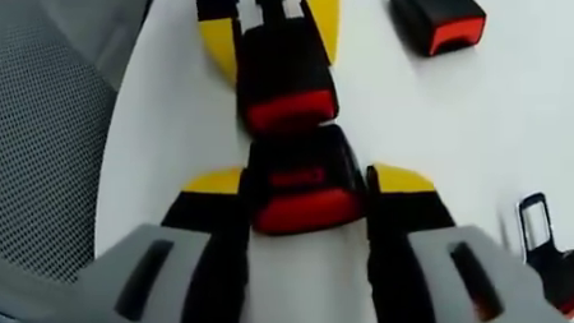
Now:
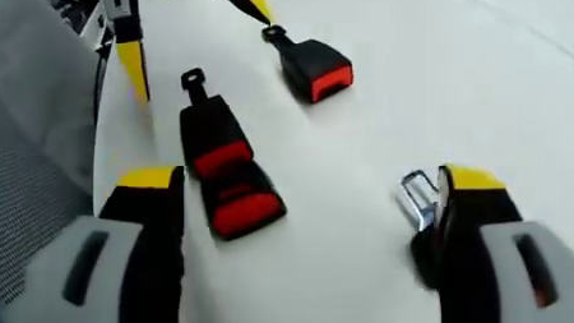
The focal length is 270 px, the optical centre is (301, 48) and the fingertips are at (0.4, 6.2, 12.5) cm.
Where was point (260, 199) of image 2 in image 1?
[335, 197]
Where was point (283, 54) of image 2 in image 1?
out of view
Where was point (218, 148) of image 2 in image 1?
[289, 95]
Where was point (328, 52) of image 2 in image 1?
out of view
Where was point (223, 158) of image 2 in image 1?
[293, 110]
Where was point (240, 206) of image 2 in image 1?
[305, 202]
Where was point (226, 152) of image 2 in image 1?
[299, 102]
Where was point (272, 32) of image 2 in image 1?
out of view
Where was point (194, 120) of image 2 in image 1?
[262, 48]
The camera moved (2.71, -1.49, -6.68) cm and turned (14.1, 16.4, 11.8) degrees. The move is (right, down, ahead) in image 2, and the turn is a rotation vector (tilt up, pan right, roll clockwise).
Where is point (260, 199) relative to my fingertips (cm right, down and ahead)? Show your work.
Same point in image 1: (335, 197)
Lens distortion: too large to triangulate
Depth by eye ≈ 14.9 cm
Right of the camera ≈ -2.5 cm
Down from the camera ≈ 9.5 cm
Offset = (right, down, depth) − fingertips = (-2.5, 9.5, 14.9) − (0.4, 6.2, 12.5) = (-2.9, 3.3, 2.4) cm
Between the fingers? no
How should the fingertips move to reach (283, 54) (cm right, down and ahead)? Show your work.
Same point in image 1: out of view, so can't triangulate
Depth by eye ≈ 28.2 cm
Right of the camera = (x − centre x) × depth / focal length = (283 − 301) × 28.2 / 270 = -1.9 cm
Down from the camera = (y − centre y) × depth / focal length = (54 − 48) × 28.2 / 270 = 0.6 cm
Offset = (right, down, depth) − fingertips = (-1.9, 0.6, 28.2) − (0.4, 6.2, 12.5) = (-2.3, -5.6, 15.7) cm
Between the fingers? no
